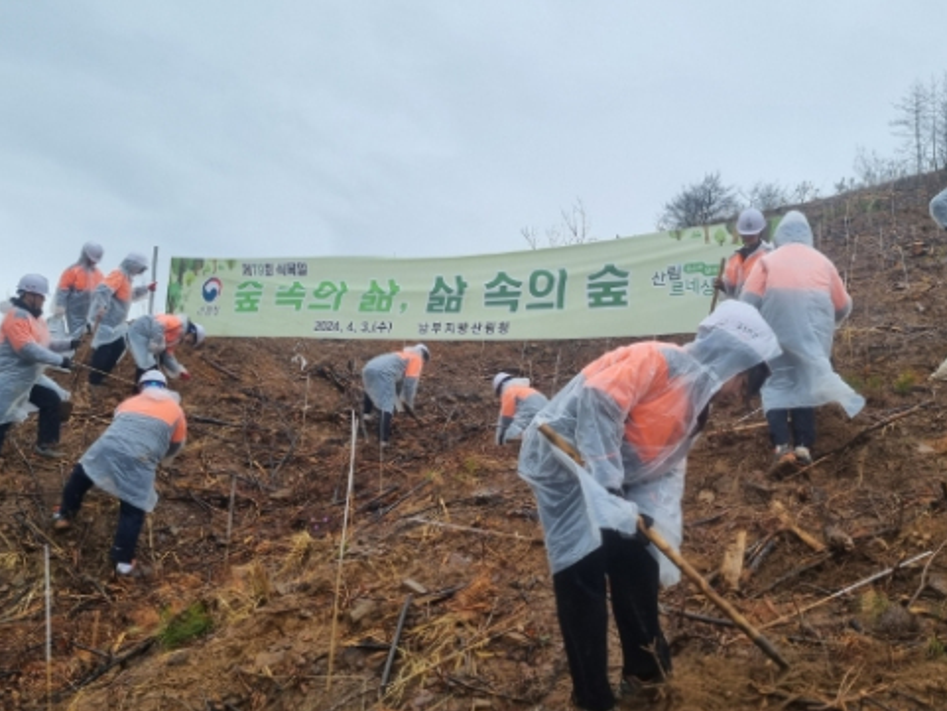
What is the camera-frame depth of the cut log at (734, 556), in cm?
387.5
